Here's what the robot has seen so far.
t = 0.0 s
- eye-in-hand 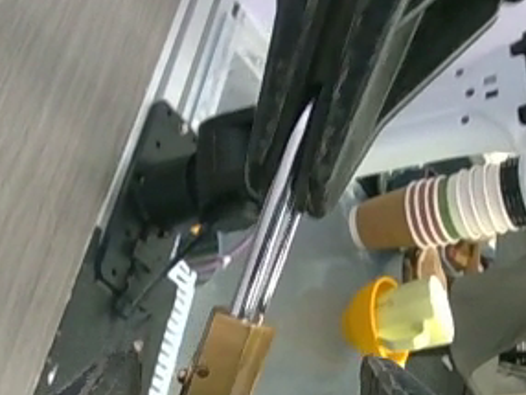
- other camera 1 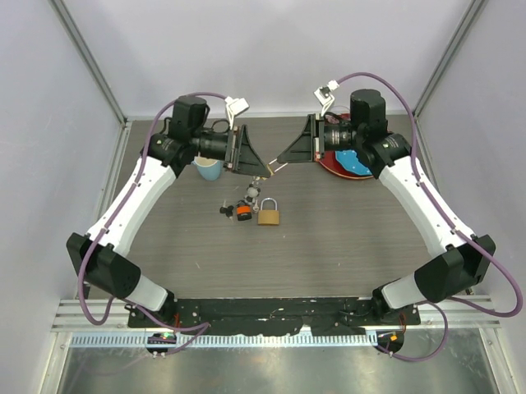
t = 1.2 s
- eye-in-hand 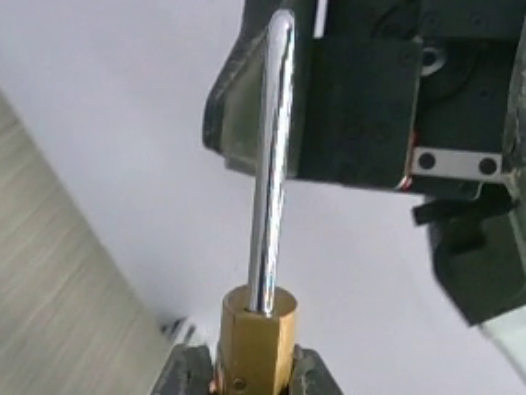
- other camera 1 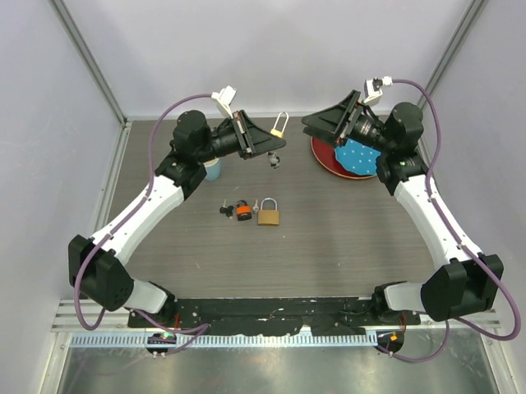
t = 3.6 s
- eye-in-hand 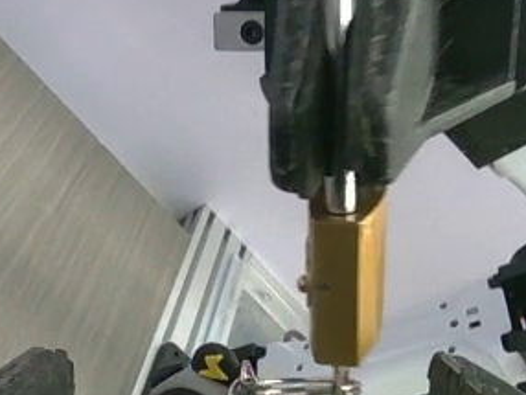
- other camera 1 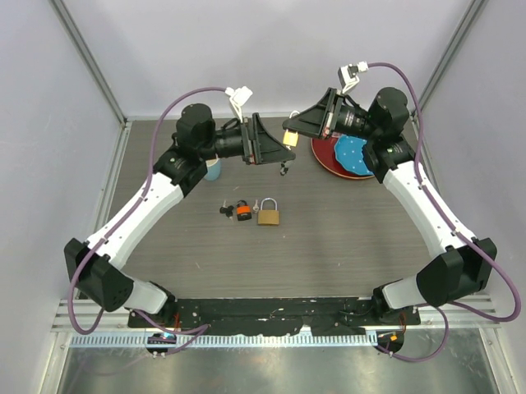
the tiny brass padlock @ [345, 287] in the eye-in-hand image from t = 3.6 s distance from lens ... 11.4 cm
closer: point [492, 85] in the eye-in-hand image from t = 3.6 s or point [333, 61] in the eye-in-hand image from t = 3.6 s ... point [333, 61] in the eye-in-hand image from t = 3.6 s
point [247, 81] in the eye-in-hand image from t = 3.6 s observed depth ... 76.2 cm
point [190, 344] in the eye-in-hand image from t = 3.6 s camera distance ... 73.8 cm
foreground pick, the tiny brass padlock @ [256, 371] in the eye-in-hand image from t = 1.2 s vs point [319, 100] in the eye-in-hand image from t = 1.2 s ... the tiny brass padlock @ [256, 371] in the eye-in-hand image from t = 1.2 s
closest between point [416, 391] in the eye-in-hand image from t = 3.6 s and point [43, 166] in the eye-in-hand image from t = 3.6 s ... point [416, 391] in the eye-in-hand image from t = 3.6 s
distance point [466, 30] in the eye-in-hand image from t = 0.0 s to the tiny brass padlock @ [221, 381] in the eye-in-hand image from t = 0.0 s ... 10.1 cm
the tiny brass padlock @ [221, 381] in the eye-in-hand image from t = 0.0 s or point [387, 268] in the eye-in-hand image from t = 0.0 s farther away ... point [387, 268] in the eye-in-hand image from t = 0.0 s
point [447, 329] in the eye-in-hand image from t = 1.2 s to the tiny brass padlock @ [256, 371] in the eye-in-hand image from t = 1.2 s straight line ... 74.5 cm
